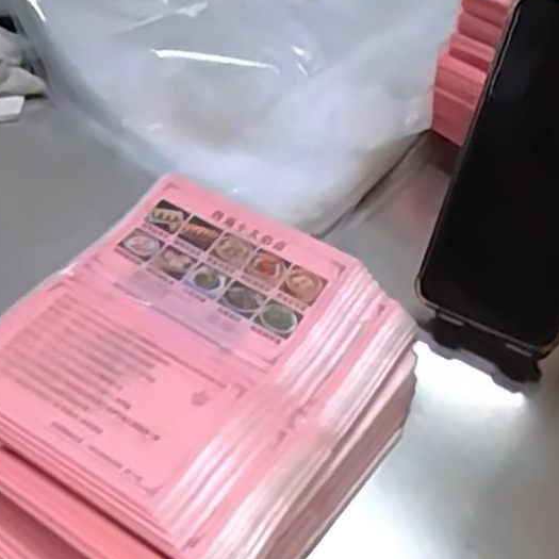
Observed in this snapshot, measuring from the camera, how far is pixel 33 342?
356 mm

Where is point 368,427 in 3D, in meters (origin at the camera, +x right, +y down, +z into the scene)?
(0.041, 0.067, 0.359)

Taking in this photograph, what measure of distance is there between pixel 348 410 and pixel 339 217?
15.3 centimetres

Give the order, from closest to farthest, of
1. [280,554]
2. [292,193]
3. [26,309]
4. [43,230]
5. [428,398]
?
[280,554], [26,309], [428,398], [292,193], [43,230]

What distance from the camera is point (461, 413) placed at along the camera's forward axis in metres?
0.44

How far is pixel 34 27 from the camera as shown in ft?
1.92

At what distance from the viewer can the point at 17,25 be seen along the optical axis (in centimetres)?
61.1

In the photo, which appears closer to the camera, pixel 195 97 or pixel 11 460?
pixel 11 460

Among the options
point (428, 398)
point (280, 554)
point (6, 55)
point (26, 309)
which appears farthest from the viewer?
point (6, 55)

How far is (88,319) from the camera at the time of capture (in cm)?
36.7

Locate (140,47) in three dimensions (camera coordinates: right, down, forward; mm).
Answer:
(-89, -148, 509)

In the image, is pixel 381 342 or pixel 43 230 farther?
pixel 43 230

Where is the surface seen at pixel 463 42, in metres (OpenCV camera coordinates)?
(0.116, -0.149, 0.502)

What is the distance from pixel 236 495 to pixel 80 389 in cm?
8.3

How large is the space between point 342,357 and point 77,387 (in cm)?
11.9

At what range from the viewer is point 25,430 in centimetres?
32.5

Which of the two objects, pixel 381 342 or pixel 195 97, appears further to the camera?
pixel 195 97

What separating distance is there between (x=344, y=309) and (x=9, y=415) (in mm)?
157

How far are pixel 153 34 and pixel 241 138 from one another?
0.09m

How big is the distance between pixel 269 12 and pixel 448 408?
0.32m

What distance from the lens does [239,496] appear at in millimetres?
310

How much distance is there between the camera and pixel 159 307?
38.3 cm

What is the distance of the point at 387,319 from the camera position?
37.8 centimetres
